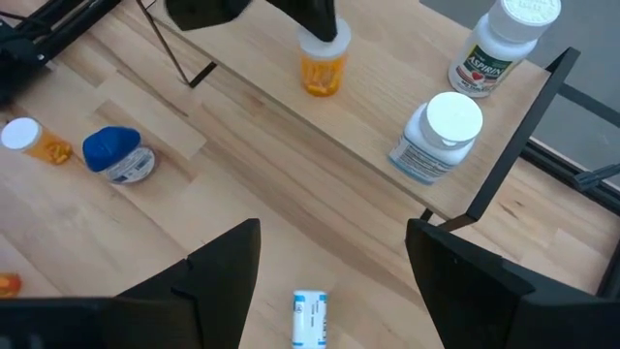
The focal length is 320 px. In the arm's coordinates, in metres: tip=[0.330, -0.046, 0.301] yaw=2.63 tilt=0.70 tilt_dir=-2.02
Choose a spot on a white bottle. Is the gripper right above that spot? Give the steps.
White bottle: at (502, 40)
Spot straight below the gripper: (328, 272)
Offset right in the picture ≈ 0.140 m
Offset up in the picture ≈ 0.168 m
Picture right, in the arm's axes = (cos(yaw), sin(yaw)) = (cos(2.63), sin(2.63)) = (-0.872, 0.490)
Picture up, in the arm's axes = (-sin(yaw), cos(yaw)) = (-0.490, -0.872)
Move = offset right × picture right + offset up × picture up = 0.140 × (-0.872, 0.490) + 0.168 × (-0.490, -0.872) = (-0.204, -0.078) m
Goal = tip + move = (0.330, -0.046) + (-0.204, -0.078) = (0.126, -0.124) m
Length of the move = √((-0.204)² + (-0.078)²) = 0.218 m
Lined up (within 0.02 m)? 0.218 ≥ 0.02, so no
